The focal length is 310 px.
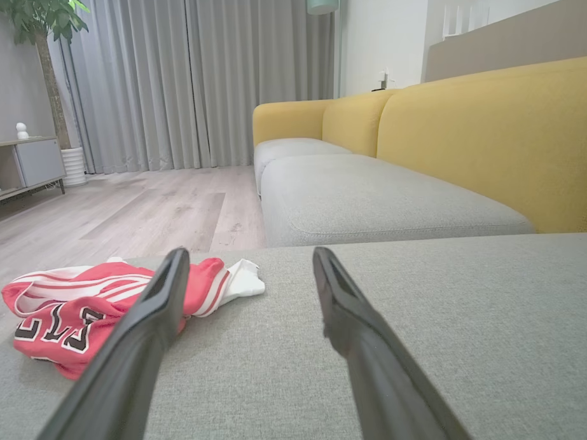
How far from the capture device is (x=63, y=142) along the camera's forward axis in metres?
2.72

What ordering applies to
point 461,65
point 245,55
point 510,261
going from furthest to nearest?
point 245,55 > point 461,65 > point 510,261

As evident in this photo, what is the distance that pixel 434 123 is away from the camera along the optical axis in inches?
47.56

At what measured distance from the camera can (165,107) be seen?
3400 millimetres

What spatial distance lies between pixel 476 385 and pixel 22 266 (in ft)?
5.46

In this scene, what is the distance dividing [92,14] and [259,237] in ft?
10.86

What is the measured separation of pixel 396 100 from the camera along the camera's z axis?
60.87 inches

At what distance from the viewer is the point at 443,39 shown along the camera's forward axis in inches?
70.09

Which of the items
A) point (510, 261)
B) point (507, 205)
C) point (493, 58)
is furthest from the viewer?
point (493, 58)

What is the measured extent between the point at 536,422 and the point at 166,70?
388.2cm

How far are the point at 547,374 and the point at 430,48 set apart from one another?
6.322ft

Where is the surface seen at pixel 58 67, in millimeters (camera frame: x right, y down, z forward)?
(-2502, -1647, 3025)

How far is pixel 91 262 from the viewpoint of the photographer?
49.48 inches

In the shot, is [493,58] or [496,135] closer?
[496,135]

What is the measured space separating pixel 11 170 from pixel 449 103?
8.782ft

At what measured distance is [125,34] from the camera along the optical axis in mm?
3125

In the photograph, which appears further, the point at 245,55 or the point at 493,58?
the point at 245,55

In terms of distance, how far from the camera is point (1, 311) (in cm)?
89.1

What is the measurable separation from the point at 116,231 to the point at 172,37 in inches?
101.64

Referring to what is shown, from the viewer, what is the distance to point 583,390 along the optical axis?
234mm

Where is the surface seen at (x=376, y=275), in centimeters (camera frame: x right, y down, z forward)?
(9.8, 6.8, 38.8)

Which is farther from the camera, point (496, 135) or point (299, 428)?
point (496, 135)

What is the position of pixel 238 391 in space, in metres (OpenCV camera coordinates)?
(-0.041, 0.129, 0.224)
